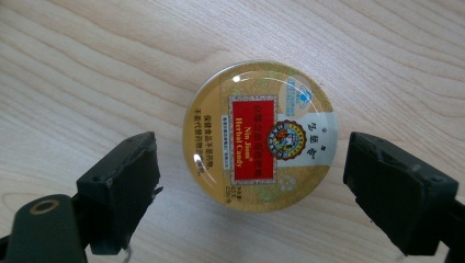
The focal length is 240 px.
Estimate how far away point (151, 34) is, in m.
0.12
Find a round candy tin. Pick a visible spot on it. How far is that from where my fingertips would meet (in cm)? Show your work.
Where the fingertips would meet: at (250, 149), depth ≈ 11.2 cm
Round candy tin: at (260, 135), depth ≈ 10.6 cm
Ahead = object depth - fingertip depth = 10.6 - 11.2 = -0.6 cm
Right of the fingertips ≈ 0.4 cm
Down from the fingertips ≈ -0.7 cm
Distance = sqrt(ahead^2 + right^2 + down^2) = sqrt((-0.6)^2 + 0.4^2 + (-0.7)^2) = 1.0 cm
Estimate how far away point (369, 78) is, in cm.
12.7
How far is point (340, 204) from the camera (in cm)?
14.2
